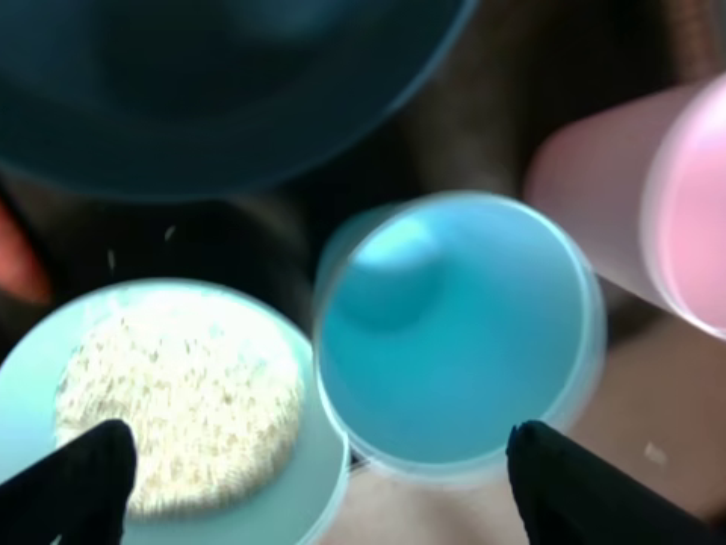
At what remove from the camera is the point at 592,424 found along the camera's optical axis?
0.802ft

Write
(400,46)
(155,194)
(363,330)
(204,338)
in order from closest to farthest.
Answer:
(155,194) < (400,46) < (204,338) < (363,330)

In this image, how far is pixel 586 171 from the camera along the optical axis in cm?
16.5

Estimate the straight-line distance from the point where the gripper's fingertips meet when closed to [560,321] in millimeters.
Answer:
80

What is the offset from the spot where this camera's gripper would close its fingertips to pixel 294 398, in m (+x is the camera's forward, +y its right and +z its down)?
(0.097, -0.019, 0.016)

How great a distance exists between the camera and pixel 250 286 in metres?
0.195

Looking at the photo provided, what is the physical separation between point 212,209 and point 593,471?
15.4cm

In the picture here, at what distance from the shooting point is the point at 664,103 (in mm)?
141

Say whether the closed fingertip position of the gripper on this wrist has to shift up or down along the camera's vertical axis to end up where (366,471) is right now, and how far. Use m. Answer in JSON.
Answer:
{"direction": "down", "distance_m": 0.057}

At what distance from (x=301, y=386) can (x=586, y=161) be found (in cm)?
12.8

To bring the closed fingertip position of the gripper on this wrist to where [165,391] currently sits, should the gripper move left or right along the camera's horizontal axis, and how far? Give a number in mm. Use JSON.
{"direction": "left", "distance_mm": 67}

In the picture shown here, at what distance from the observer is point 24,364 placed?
0.140 m

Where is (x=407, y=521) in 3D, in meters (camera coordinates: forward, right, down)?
(0.234, 0.021, 0.118)

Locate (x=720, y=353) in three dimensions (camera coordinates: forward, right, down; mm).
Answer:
(250, 173, 39)

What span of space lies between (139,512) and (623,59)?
0.268 meters

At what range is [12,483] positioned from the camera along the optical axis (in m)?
0.063

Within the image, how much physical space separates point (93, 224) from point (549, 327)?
6.41 inches

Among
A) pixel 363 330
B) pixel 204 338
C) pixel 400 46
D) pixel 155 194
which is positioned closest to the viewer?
pixel 155 194

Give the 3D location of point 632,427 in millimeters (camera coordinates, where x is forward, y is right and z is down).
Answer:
(250, 132, 76)

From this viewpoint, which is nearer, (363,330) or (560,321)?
(560,321)

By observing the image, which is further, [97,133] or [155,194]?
[97,133]

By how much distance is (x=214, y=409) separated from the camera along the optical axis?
0.618 feet

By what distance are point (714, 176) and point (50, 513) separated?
0.160m

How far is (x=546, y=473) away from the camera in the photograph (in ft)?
0.282

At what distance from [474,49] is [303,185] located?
8.5cm

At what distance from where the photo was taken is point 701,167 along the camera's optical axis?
0.131 metres

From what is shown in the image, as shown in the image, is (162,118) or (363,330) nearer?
(162,118)
